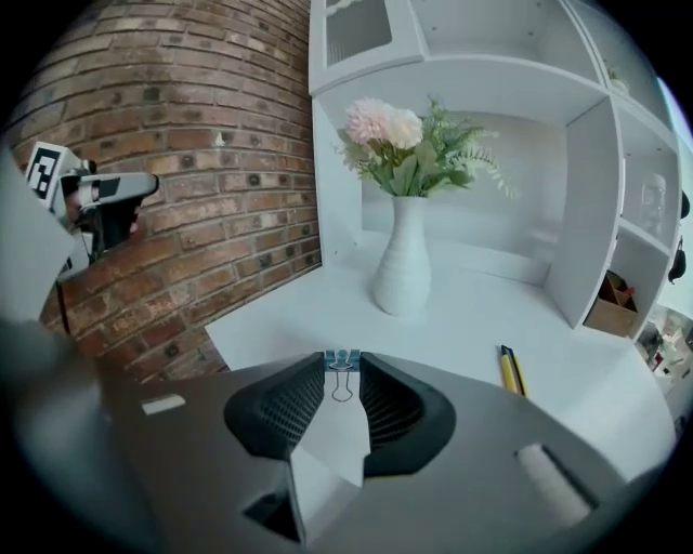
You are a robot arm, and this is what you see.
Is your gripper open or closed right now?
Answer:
Closed on a binder clip
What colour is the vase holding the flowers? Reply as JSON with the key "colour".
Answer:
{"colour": "white"}
Which object has the greater depth, the spot at pixel column 366, row 272 or the spot at pixel column 352, row 300?
Answer:
the spot at pixel column 366, row 272
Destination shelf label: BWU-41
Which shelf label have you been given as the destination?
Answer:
The destination shelf label is BWU-41.
What depth does the camera see the small blue binder clip located at column 341, row 361 at?
Answer:
10.3 cm
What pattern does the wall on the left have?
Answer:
Rows of bricks
